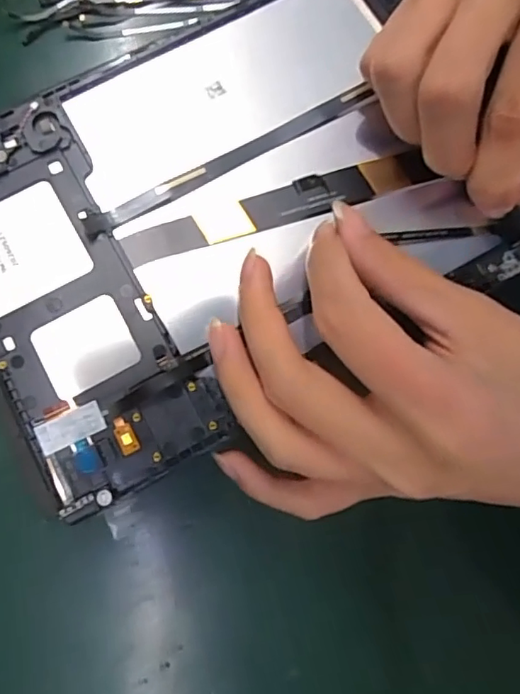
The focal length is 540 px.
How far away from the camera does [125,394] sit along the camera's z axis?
0.181 m

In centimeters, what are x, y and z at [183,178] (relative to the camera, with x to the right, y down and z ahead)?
(-3.1, -6.5, 19.7)

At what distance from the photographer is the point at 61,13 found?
0.838 feet

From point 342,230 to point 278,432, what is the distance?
0.069 m

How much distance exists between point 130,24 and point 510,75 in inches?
7.38

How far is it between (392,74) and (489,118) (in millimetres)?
33

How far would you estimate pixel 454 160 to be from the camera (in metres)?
0.192

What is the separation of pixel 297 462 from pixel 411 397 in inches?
1.57

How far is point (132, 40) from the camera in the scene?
263 millimetres

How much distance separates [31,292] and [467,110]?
154 mm

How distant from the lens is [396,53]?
18.1 cm

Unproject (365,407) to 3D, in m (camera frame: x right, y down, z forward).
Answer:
(0.027, 0.015, 0.169)

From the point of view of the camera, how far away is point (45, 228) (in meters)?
0.187

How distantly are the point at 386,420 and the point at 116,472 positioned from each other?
0.086 m

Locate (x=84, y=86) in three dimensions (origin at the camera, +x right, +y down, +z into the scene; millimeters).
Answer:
(-72, -106, 197)

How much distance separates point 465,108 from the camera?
0.175 m

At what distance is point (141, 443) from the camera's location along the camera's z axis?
0.591ft

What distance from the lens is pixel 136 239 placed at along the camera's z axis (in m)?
0.192
